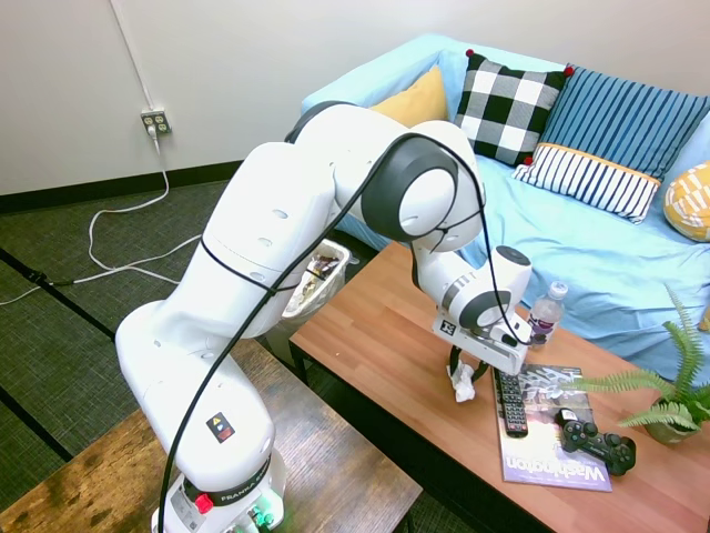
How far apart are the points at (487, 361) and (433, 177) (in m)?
0.604
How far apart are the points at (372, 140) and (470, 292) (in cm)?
39.7
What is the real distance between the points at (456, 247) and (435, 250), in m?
0.033
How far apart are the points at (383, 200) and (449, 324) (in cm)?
58.0
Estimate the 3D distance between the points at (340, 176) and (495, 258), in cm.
42.9
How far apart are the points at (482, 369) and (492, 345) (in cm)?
7.4
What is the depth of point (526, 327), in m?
0.846
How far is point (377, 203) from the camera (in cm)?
39.6
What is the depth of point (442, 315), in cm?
91.2
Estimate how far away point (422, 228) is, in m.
0.420
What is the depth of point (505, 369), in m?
0.870
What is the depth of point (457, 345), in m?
0.929
